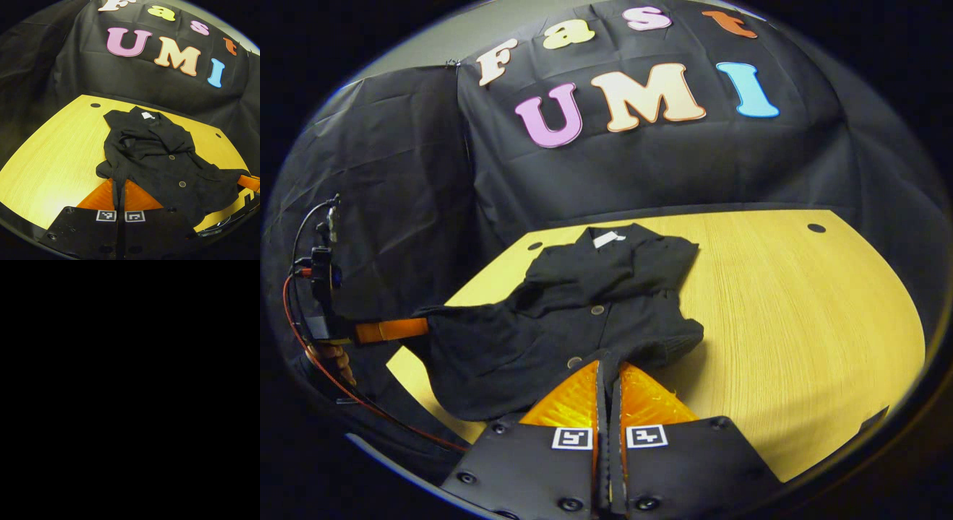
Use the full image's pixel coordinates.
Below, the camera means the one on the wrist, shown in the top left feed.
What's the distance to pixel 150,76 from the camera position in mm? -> 713 millimetres
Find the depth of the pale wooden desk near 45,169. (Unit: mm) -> 192 millimetres
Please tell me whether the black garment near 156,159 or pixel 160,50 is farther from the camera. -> Pixel 160,50
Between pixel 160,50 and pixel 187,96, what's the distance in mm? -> 437 millimetres
